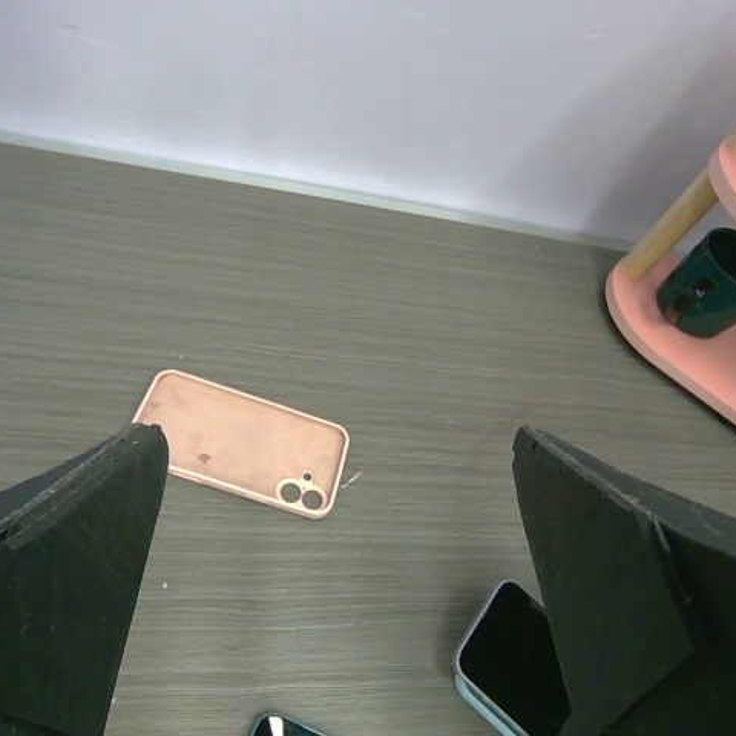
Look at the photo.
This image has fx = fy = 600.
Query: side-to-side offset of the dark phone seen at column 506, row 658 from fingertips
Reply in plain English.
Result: 11.0cm to the right, approximately.
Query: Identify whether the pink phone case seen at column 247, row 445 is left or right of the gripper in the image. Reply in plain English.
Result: Confirmed: left.
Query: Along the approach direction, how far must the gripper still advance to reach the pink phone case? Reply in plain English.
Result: 17.6cm forward.
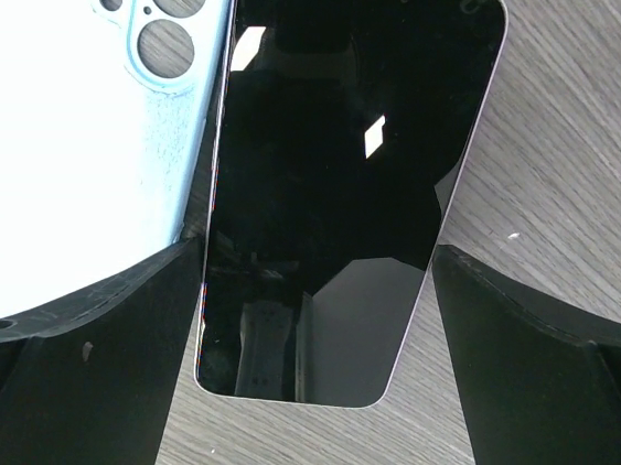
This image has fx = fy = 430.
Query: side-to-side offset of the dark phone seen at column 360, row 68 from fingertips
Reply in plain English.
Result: 1.3cm to the right, approximately.
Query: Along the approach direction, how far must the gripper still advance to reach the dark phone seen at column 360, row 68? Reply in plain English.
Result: 2.9cm forward.
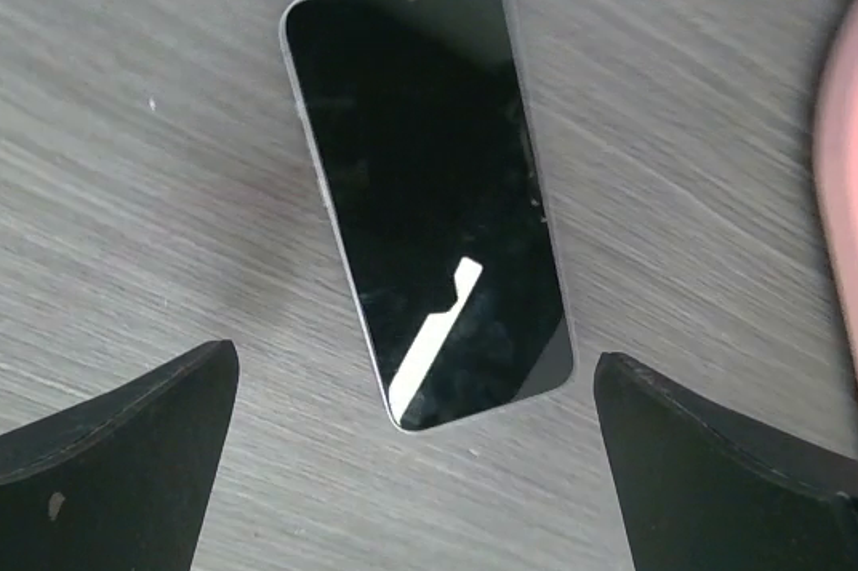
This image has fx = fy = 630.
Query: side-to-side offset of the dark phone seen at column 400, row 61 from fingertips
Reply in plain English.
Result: 0.5cm to the left, approximately.
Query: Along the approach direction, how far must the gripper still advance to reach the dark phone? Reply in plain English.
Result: 10.9cm forward.
